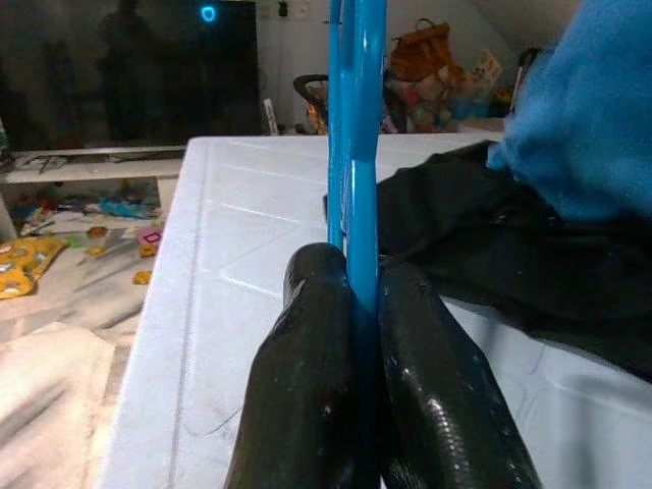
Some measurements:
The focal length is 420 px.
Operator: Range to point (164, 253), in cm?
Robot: Maybe 33.2 centimetres.
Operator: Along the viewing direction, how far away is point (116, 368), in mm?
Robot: It's about 1229 millimetres away.
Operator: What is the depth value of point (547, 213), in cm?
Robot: I'd estimate 27.0 centimetres.
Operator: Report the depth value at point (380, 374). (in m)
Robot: Maybe 0.072 metres.
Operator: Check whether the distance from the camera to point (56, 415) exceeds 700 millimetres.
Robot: Yes.
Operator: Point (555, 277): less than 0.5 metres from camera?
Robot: Yes.
